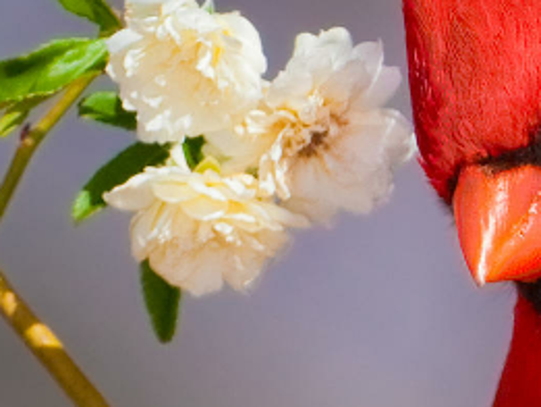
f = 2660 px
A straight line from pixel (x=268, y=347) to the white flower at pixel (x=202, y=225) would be 113 millimetres long.
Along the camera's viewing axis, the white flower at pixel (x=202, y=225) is 340 millimetres out.
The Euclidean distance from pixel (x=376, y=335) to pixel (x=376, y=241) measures 16 millimetres.
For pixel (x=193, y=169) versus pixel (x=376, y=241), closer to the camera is pixel (x=193, y=169).
